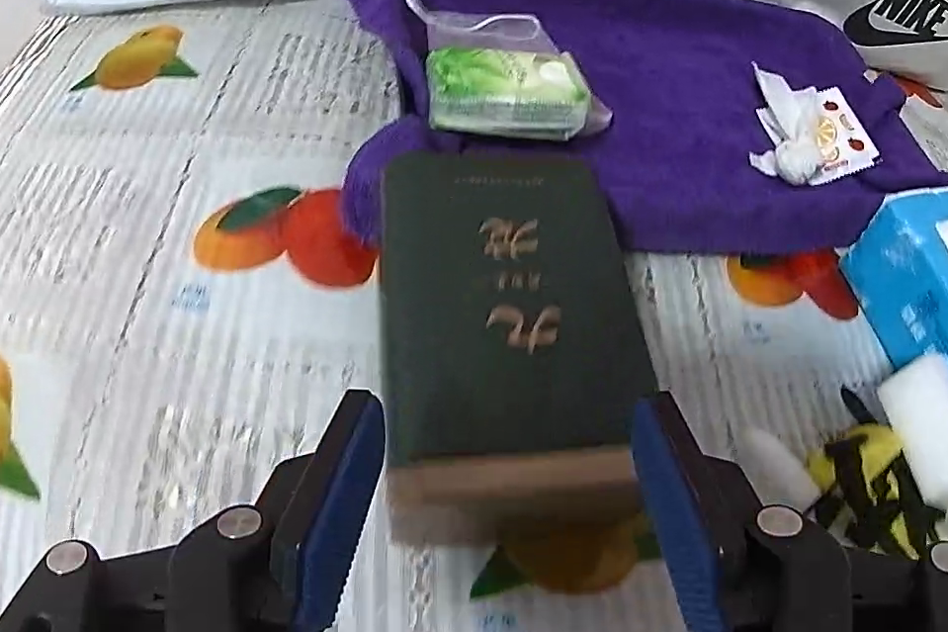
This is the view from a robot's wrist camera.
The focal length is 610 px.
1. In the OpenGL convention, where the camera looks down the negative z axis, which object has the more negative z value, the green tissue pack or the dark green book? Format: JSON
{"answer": "the green tissue pack"}
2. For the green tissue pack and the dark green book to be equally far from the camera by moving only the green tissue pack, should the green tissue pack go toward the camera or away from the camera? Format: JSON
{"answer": "toward the camera"}
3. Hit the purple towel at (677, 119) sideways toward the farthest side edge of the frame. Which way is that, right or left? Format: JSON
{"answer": "left"}
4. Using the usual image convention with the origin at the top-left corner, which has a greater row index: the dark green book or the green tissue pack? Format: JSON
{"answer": "the dark green book"}
